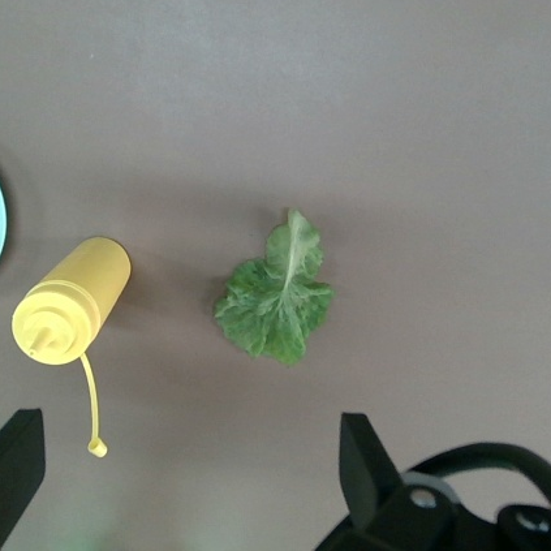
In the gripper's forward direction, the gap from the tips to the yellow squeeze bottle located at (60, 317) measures 20.9 centimeters.
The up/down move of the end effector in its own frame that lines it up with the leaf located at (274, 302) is 5.0 centimeters down.
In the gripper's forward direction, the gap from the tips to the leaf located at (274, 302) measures 37.1 centimeters.
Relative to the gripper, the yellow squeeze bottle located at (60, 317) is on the left.
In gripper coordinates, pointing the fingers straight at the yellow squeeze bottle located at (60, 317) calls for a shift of 11.3 centimeters to the left and 2.1 centimeters down.
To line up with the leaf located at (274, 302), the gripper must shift right.
